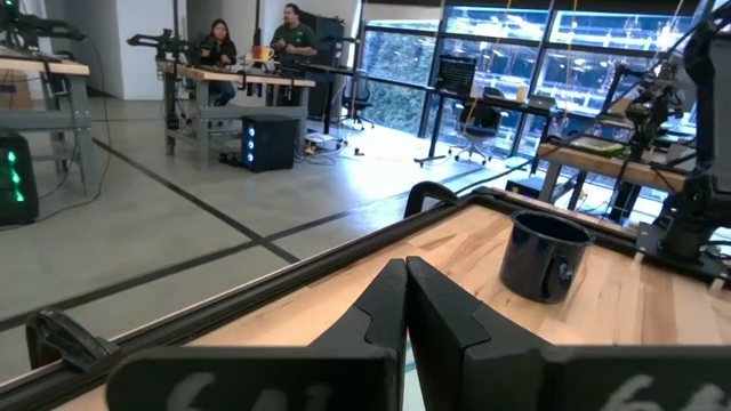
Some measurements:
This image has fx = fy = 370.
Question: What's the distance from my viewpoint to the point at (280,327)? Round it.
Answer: about 0.4 meters

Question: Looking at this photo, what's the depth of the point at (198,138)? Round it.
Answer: about 3.3 meters

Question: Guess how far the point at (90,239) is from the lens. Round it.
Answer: about 2.0 meters

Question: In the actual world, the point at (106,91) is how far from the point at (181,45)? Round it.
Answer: about 2.8 meters

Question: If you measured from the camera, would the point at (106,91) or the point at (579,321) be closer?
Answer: the point at (579,321)

